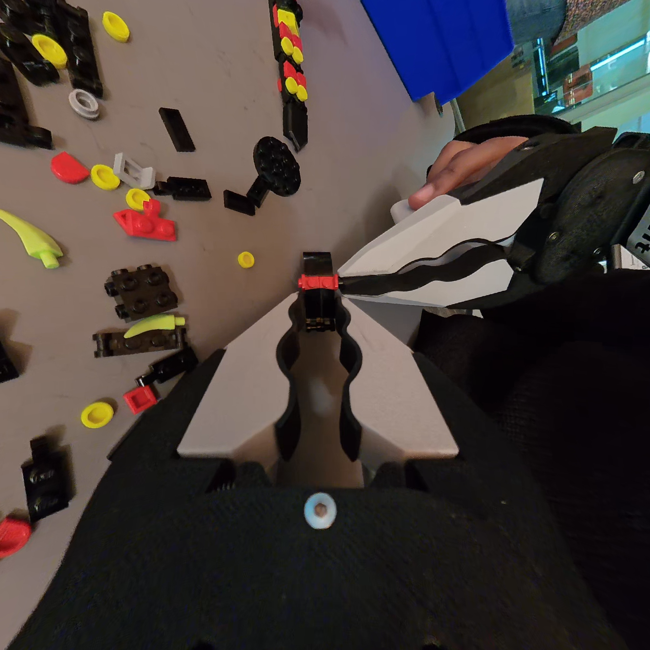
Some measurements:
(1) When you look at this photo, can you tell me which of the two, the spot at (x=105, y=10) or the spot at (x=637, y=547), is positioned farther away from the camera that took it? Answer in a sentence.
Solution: Of the two, the spot at (x=105, y=10) and the spot at (x=637, y=547), the farther is the spot at (x=637, y=547).
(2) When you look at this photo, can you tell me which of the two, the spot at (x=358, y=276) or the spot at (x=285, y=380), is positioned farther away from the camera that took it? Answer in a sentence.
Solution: Of the two, the spot at (x=358, y=276) and the spot at (x=285, y=380), the farther is the spot at (x=358, y=276).
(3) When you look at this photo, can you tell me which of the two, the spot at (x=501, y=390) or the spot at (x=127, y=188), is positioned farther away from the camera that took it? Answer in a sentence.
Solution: Of the two, the spot at (x=501, y=390) and the spot at (x=127, y=188), the farther is the spot at (x=501, y=390).
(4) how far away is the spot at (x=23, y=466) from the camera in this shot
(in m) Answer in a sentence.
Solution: The camera sees the spot at (x=23, y=466) at a depth of 0.075 m.
